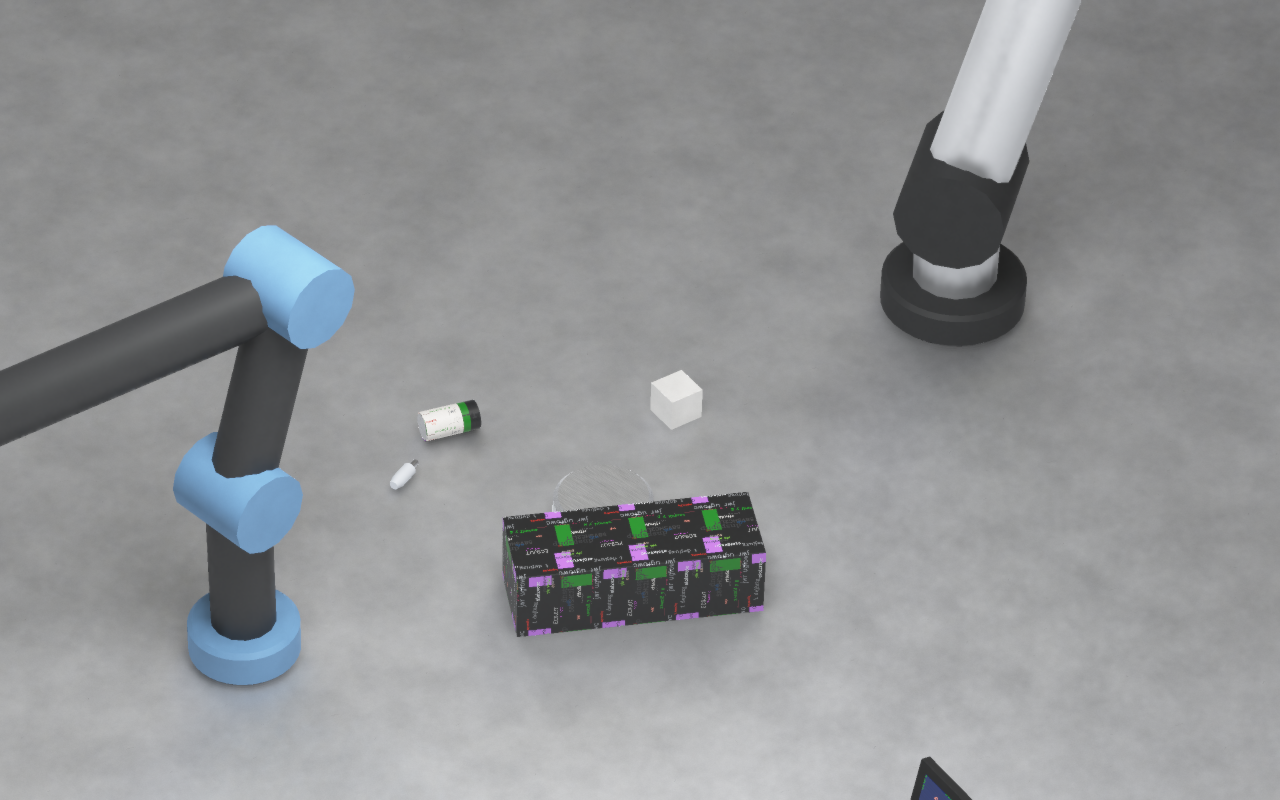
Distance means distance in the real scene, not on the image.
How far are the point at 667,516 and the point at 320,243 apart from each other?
54.1cm

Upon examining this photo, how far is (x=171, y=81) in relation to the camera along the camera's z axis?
4.487m

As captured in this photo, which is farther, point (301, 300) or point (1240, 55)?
point (1240, 55)

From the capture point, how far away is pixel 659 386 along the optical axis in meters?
4.113

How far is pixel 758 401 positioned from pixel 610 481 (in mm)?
200

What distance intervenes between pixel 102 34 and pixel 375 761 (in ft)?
3.359

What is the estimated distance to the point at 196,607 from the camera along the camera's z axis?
3883 millimetres

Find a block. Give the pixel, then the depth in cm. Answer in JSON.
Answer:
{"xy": [676, 399], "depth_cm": 410.0}

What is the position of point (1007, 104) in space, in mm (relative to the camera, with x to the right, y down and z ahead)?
(314, -253, 4059)

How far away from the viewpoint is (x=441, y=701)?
3.855 meters

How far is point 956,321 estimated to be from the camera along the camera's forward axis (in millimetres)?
4190

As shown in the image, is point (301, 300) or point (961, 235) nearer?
point (301, 300)

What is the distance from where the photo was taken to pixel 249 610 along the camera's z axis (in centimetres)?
383.4

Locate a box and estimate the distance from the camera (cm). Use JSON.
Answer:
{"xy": [633, 564], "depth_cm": 388.7}

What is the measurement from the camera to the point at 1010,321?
13.840 ft

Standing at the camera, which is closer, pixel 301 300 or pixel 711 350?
pixel 301 300

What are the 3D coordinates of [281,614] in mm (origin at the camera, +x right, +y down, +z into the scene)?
(-293, 175, 3878)

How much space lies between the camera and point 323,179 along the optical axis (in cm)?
437.7

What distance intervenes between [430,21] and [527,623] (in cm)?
86.7
